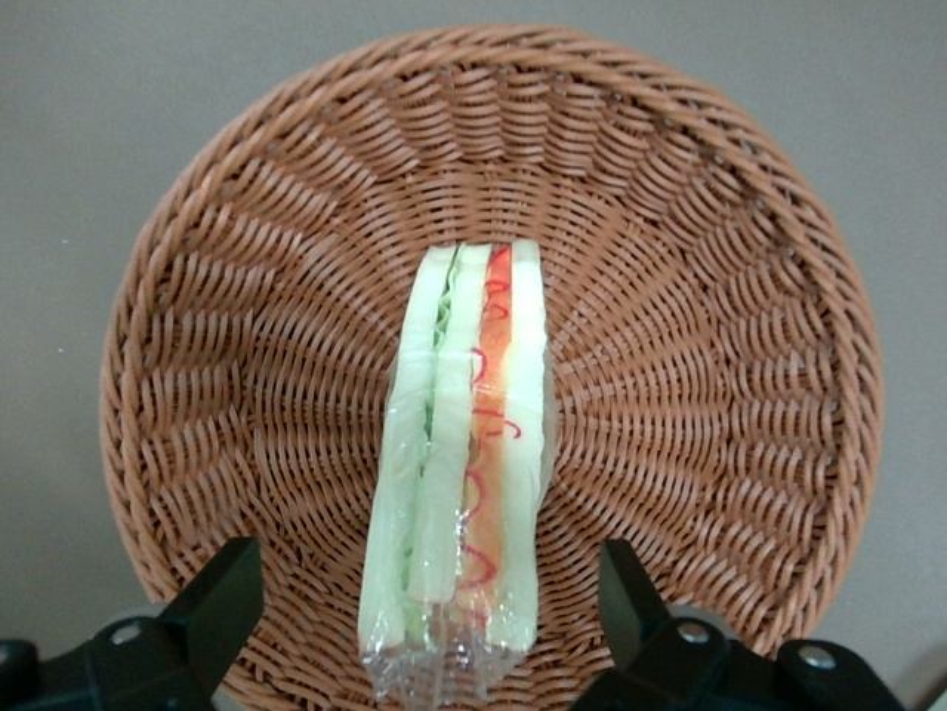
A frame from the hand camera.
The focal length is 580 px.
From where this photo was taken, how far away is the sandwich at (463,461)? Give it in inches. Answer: 6.4 inches.
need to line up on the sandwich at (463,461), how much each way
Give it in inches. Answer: Right 0.3 inches, then up 1.0 inches.
